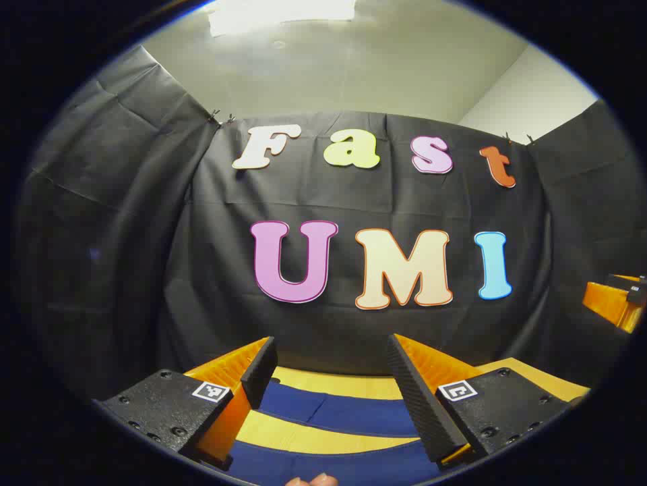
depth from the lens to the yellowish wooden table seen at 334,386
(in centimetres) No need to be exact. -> 62 centimetres.
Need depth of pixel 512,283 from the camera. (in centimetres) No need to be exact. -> 67 centimetres.
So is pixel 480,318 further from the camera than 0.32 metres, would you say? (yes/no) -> Yes.
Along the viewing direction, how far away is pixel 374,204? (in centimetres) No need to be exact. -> 85 centimetres.
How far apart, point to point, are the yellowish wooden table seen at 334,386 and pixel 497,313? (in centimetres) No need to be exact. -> 76 centimetres.
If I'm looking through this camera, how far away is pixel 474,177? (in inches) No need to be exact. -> 33 inches.
